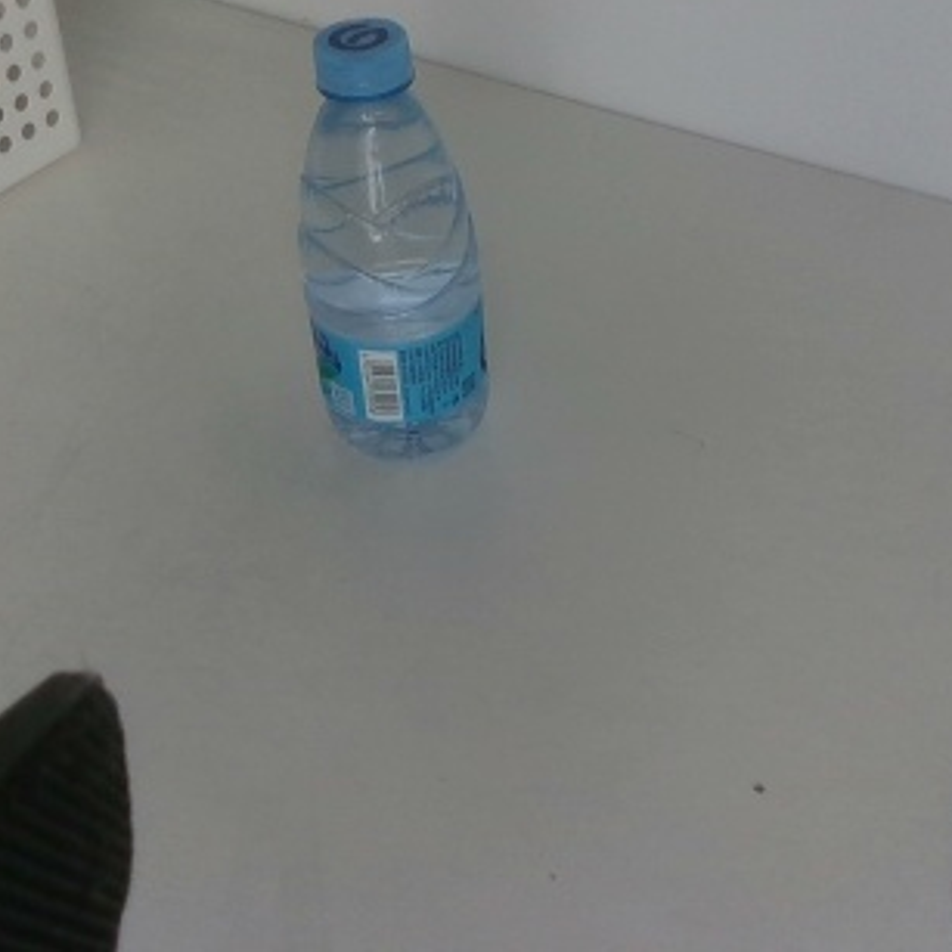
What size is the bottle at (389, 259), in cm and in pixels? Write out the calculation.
Actual size ≈ 16.3 cm
Edge pixels: (363, 19), (411, 453)
Apparent size = √((411 - 363)² + (453 - 19)²) = 437 px
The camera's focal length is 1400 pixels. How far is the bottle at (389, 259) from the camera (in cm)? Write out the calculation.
Distance from the camera = focal length × actual size / apparent size = 1400 × 16.3 / 437 = 52.2 cm
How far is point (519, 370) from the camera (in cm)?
58.9
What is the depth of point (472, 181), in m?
0.706
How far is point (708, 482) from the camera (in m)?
0.531
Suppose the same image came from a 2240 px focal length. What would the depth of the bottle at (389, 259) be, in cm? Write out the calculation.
Distance from the camera = focal length × actual size / apparent size = 2240 × 16.3 / 437 = 83.6 cm
